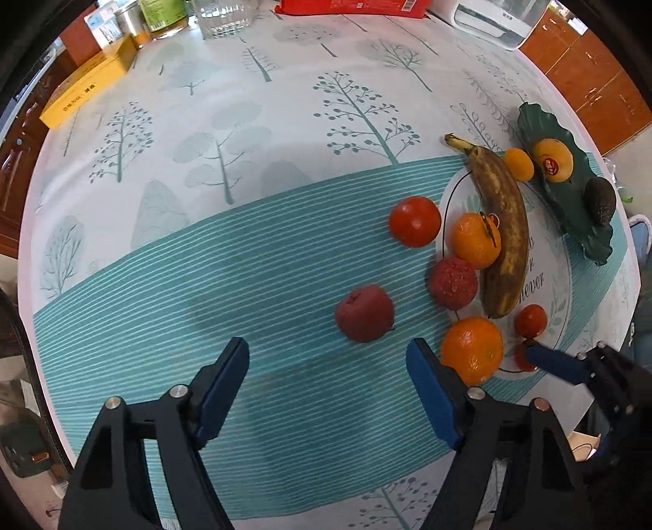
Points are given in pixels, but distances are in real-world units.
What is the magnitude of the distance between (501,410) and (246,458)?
0.517 feet

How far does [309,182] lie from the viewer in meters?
0.169

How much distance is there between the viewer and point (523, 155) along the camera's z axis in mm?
167

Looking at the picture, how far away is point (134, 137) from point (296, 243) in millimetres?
205

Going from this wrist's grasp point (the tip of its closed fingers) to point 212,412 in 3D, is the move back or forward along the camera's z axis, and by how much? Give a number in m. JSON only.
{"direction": "back", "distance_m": 0.061}

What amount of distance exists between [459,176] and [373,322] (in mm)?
155

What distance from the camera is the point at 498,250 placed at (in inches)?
5.64

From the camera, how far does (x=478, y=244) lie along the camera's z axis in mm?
141

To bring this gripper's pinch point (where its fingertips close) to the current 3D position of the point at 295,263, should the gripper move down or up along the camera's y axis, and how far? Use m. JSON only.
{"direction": "up", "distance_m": 0.043}

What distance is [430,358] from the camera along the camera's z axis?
9.7cm

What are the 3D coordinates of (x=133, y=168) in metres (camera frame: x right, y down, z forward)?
(-0.171, -0.097, 0.160)

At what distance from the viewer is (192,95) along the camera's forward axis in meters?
0.178

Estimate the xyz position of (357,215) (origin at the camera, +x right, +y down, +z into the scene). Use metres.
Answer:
(0.022, -0.042, 0.168)

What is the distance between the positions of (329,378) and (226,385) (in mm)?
80

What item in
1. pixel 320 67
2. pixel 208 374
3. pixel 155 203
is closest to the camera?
pixel 208 374

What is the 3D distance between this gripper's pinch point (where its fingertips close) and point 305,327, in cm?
2.6

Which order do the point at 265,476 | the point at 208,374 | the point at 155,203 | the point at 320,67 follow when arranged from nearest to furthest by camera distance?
1. the point at 208,374
2. the point at 265,476
3. the point at 155,203
4. the point at 320,67

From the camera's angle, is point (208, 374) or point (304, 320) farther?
point (304, 320)

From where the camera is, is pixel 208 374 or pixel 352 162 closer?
pixel 208 374

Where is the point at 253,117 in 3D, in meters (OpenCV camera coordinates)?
(-0.061, -0.135, 0.176)

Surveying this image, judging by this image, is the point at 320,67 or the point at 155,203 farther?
the point at 320,67

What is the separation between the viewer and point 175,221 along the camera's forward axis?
156 millimetres

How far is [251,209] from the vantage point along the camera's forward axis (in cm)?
16.2

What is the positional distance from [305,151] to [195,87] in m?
0.158

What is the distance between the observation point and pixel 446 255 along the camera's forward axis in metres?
0.170

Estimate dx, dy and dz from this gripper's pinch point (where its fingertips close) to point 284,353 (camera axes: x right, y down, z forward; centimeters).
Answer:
(-2.5, 1.3, 1.9)

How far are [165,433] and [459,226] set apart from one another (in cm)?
18.7
